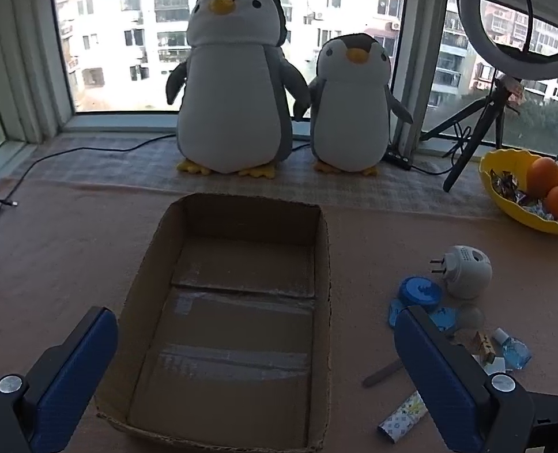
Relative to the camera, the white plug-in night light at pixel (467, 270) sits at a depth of 35.2 cm.
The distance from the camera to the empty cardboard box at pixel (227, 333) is 33.3 cm.
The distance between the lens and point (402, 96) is 54.8 cm.
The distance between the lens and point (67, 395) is 7.0 cm.
